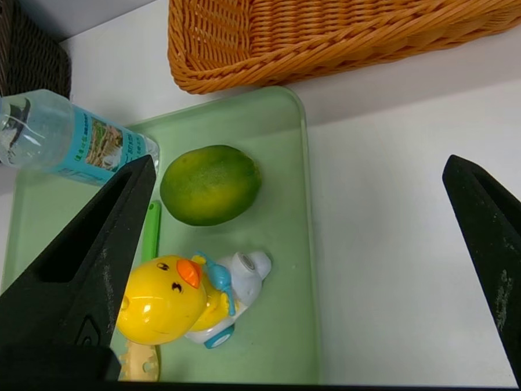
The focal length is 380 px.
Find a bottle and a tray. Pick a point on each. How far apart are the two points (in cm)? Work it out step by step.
Bottle: pixel (49, 137), depth ≈ 28.1 cm
Tray: pixel (253, 121), depth ≈ 36.0 cm
Offset in the image plane ≈ 15.2 cm
Depth offset = 36.0 − 28.1 = 7.9 cm
Total distance = √(offset in the image plane² + depth offset²) = √(15.2² + 7.9²) = 17.1 cm
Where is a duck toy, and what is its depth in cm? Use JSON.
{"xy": [188, 296], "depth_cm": 23.3}
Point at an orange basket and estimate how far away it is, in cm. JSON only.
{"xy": [271, 28], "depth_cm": 36.0}
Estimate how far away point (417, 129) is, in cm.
30.1
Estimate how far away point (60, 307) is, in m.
0.071
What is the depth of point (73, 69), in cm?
49.6
